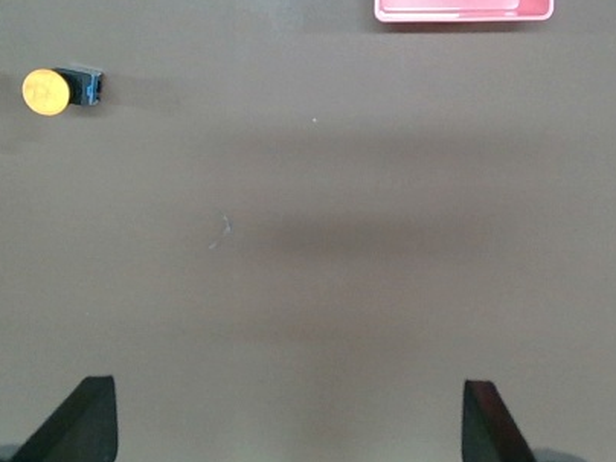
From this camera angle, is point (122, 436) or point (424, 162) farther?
point (122, 436)

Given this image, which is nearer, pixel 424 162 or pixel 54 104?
pixel 54 104

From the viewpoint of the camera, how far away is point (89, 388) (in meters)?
0.147

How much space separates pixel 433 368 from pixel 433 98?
29.1 cm

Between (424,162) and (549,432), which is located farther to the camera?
(549,432)

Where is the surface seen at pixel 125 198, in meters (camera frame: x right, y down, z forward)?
(-0.184, -0.033, 0.605)

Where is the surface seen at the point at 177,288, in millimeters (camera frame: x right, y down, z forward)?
(-136, 60, 634)

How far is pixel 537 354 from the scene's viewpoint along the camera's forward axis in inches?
24.92

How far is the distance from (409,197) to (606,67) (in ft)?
0.730

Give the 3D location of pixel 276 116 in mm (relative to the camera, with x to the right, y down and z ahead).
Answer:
(-30, -111, 566)

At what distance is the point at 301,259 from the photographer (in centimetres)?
61.4

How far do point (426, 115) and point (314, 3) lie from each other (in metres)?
0.148

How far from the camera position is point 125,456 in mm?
708

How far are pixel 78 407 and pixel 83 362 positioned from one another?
0.578m

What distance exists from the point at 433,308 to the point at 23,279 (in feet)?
1.425

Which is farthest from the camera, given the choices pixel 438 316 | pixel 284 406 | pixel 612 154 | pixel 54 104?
pixel 284 406

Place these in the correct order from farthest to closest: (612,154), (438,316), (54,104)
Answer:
(438,316), (612,154), (54,104)

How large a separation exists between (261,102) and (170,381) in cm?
32.6

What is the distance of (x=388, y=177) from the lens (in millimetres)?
579

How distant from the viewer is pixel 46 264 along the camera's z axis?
63.4cm

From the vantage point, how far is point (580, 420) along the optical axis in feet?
2.153

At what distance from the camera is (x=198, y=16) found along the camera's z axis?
540 millimetres

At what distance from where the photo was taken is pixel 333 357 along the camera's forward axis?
64.9 cm
